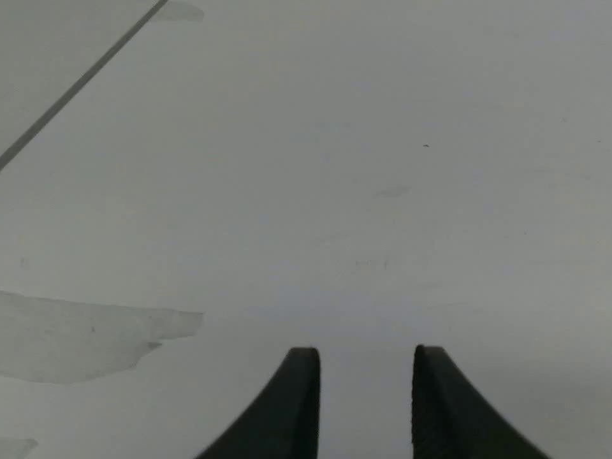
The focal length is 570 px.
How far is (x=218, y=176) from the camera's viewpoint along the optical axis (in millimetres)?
339

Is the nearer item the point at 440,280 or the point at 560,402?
the point at 560,402

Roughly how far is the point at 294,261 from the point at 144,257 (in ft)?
0.25

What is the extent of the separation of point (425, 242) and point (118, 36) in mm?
341

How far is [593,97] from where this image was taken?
0.36m

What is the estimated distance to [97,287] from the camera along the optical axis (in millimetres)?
285

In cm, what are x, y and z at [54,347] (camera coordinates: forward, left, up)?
(26.1, 11.0, -5.2)

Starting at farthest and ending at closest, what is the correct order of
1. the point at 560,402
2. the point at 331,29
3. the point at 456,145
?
the point at 331,29 > the point at 456,145 > the point at 560,402

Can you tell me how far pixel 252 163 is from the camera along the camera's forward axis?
13.59 inches

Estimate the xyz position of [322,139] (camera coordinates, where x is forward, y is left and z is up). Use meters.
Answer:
(0.356, -0.010, 0.055)

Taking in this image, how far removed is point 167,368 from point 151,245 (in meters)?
0.08

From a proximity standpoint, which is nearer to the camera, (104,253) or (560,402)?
(560,402)

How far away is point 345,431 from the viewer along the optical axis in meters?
0.22

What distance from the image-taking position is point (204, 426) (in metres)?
0.23

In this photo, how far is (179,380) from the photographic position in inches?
9.49

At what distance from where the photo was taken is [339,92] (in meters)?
0.39

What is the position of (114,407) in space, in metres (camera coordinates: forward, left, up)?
(0.236, 0.076, -0.071)

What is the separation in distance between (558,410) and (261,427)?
168 mm

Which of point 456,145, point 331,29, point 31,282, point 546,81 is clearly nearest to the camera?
point 31,282

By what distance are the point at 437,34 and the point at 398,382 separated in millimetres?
309

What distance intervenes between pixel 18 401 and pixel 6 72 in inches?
12.24

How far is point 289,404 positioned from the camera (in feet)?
0.30

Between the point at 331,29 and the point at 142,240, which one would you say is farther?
the point at 331,29
